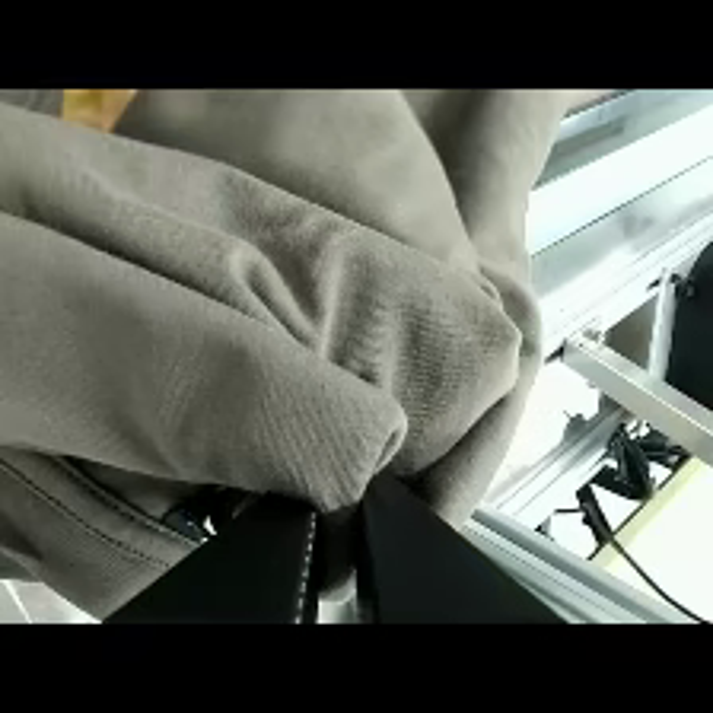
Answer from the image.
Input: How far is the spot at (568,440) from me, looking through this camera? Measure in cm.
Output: 57 cm
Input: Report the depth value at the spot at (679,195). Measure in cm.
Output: 55 cm
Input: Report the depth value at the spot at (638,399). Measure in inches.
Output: 17 in
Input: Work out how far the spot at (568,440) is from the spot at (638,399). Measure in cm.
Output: 15 cm
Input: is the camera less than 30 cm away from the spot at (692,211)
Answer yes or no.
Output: no
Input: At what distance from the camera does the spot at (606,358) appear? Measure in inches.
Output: 18 in
